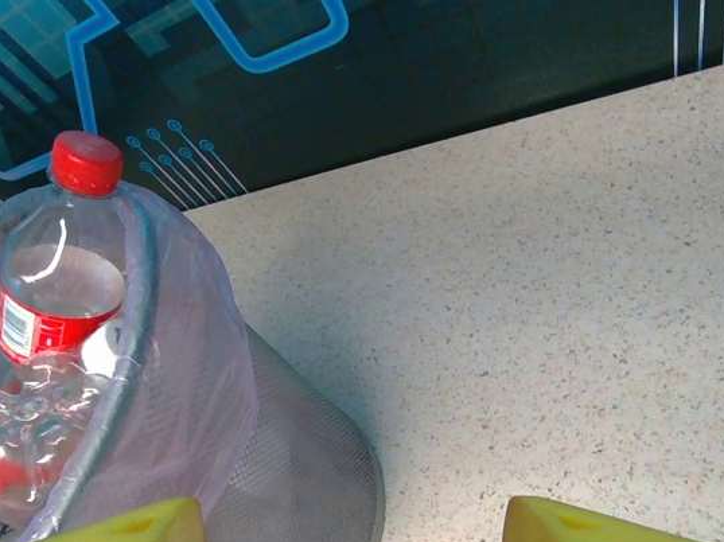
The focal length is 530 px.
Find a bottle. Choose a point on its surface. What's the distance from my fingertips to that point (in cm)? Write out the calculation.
Where the fingertips would meet: at (353, 523), depth ≈ 9.3 cm
Bottle: at (42, 308), depth ≈ 26.1 cm
Forward = object depth − fingertip depth = 26.1 − 9.3 = 16.8 cm
Right of the fingertips ≈ -15.2 cm
Down from the fingertips ≈ -4.4 cm
Total distance = √(forward² + right² + down²) = √(16.8² + (-15.2)² + (-4.4)²) = 23.1 cm
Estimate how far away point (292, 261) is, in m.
0.603
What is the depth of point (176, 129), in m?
0.639
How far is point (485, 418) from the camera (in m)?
0.409
